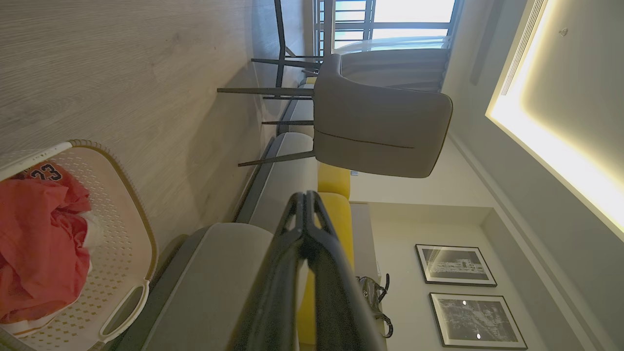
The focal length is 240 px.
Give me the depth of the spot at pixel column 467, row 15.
Roughly 3.095 m.

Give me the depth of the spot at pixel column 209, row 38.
Roughly 0.939 m.

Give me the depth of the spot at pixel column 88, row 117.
Roughly 0.477 m.

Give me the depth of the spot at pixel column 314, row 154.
Roughly 1.276 m.

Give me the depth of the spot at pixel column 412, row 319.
Roughly 2.132 m.

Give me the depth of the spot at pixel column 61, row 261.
Roughly 0.363 m.

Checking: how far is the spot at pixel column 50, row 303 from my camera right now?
Roughly 0.345 m.

